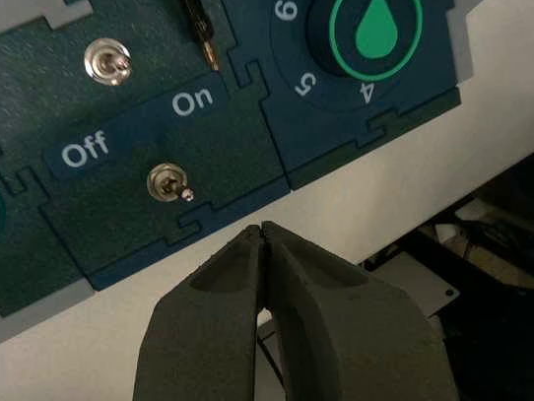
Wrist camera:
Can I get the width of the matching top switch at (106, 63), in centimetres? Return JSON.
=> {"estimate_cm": 1.7}
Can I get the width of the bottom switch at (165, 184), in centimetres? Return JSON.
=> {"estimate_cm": 1.6}
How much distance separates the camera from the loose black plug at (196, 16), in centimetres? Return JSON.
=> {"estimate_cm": 14.9}
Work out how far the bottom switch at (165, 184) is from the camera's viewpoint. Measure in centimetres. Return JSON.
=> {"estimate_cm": 17.9}
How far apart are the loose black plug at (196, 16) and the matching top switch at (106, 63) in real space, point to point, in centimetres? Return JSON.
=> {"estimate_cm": 3.9}
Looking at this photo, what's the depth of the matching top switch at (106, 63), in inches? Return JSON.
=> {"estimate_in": 6.3}
